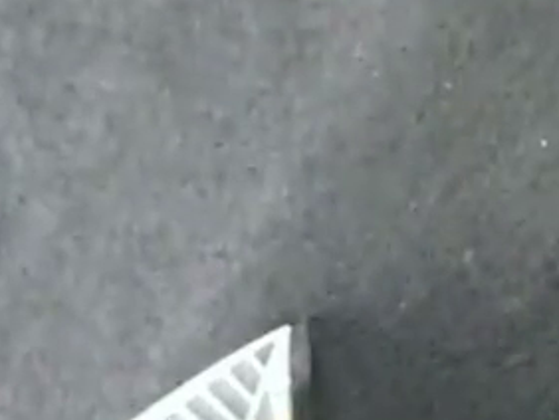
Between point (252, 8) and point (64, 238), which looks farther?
point (64, 238)

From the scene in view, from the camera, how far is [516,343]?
14.2 cm

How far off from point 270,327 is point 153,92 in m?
0.042

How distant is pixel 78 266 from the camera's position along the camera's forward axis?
0.470 ft

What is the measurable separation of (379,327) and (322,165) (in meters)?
0.028

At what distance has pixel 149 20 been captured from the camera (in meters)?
0.123

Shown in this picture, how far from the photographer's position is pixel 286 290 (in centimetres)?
14.2

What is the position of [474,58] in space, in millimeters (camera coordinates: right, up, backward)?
(26, 21, -121)

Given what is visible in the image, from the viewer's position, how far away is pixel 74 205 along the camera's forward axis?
14.0cm

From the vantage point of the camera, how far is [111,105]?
0.420 feet

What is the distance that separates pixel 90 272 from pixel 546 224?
7.1 centimetres

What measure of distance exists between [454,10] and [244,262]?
0.164 feet

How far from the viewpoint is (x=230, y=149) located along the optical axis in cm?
13.1

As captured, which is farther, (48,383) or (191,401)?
(48,383)

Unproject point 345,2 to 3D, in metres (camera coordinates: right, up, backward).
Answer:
(0.009, 0.028, -0.120)

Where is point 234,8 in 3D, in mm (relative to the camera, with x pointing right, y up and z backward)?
(-6, 27, -122)

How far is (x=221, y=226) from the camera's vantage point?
13.9 centimetres

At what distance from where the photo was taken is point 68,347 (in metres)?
0.146

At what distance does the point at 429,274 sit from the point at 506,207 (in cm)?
1.6

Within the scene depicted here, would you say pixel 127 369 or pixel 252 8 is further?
pixel 127 369

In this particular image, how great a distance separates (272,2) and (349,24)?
0.035 ft
